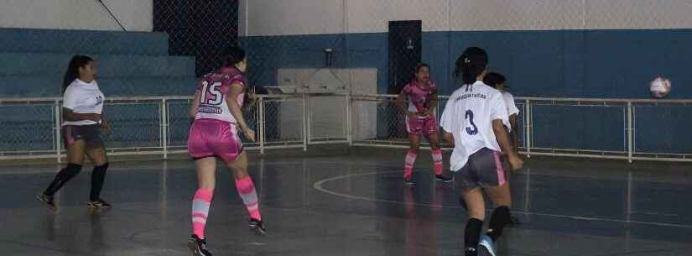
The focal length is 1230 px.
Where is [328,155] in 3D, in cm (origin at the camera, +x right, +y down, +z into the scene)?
(-36, 56, 2484)

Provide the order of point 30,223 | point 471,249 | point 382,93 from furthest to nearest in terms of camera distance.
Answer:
point 382,93
point 30,223
point 471,249

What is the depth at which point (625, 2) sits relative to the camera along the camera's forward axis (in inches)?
913

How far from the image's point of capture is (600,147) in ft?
77.0

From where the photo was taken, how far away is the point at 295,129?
26.6 m

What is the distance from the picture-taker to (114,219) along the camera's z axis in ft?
45.8

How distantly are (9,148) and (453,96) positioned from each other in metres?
15.4

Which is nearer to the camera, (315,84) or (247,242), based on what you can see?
(247,242)

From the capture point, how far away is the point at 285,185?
1838cm

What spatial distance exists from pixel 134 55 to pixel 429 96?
10322 millimetres

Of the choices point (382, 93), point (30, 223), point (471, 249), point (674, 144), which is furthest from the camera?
point (382, 93)

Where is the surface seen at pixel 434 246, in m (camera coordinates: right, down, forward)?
(0.84, 1.13, 11.77)

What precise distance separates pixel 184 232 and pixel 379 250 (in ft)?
8.02

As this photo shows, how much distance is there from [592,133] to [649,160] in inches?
79.5

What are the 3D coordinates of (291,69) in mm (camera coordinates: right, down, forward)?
(-1281, -1380, 28922)

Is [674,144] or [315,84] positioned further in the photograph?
[315,84]

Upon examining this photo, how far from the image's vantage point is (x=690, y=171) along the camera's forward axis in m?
20.8

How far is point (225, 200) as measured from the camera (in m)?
16.0

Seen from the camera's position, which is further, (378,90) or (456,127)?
(378,90)

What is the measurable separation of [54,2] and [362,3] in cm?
676

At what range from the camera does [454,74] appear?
37.6 feet

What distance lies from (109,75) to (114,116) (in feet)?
5.26

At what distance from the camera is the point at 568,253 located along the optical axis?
443 inches
